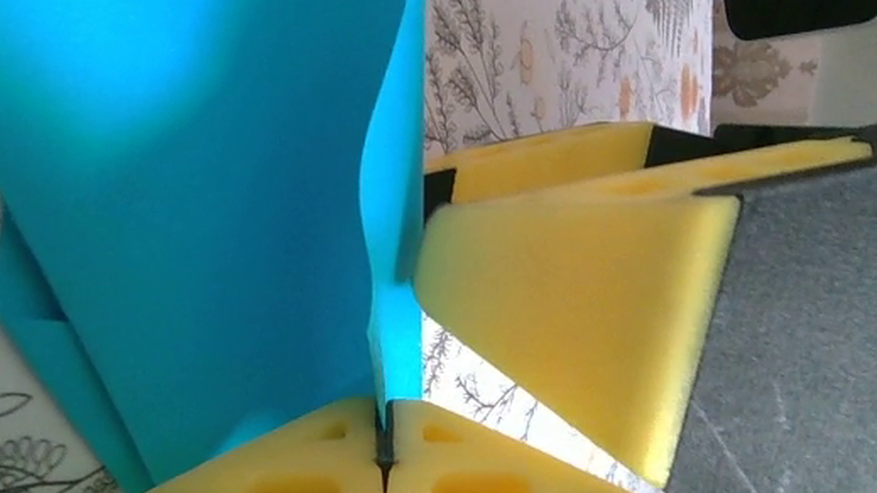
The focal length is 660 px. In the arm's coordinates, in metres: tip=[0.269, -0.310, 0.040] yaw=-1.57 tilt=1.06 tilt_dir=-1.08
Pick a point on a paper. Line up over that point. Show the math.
Paper: pixel (164, 73)
Where the gripper would land: (383, 432)
Offset right in the image: about -0.020 m
Offset up in the image: about 0.051 m
Image right, in the arm's axes = (cos(yaw), sin(yaw)) = (cos(-1.57), sin(-1.57)) = (0.001, -1.000)
Image up, in the arm's axes = (-sin(yaw), cos(yaw)) = (1.000, 0.001)
Move = offset right * image right + offset up * image up = -0.020 * (0.001, -1.000) + 0.051 * (1.000, 0.001) = (0.051, 0.020) m
Target = tip + move = (0.269, -0.310) + (0.051, 0.020) = (0.320, -0.290) m
Length of the move = sqrt(0.051^2 + 0.020^2) = 0.055 m
Already lined up (within 0.02 m)? 0.055 >= 0.02, so no
